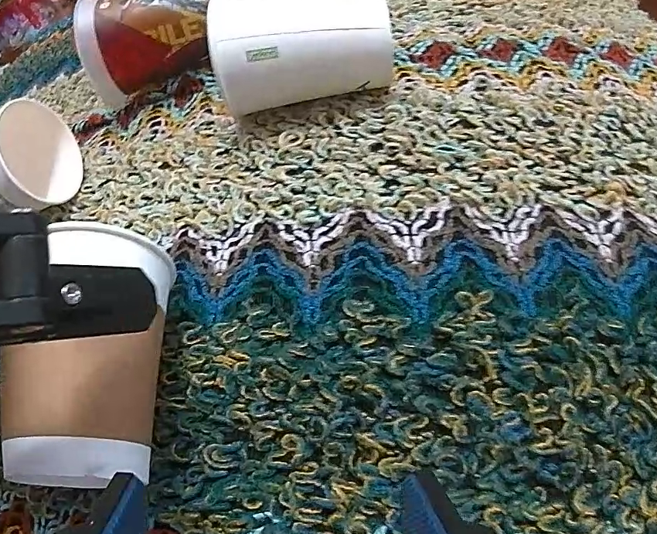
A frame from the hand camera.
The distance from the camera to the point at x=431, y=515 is 0.091 meters.
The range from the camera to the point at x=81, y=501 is 0.154 meters.
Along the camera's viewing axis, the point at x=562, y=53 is 0.239 meters out.
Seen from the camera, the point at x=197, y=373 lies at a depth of 0.175 meters.
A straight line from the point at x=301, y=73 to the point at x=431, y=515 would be 0.196 meters long.
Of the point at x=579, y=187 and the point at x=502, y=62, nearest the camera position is the point at x=579, y=187.
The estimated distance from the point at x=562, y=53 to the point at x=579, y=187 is 0.111 meters.
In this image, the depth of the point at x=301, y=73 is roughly 0.217 meters.
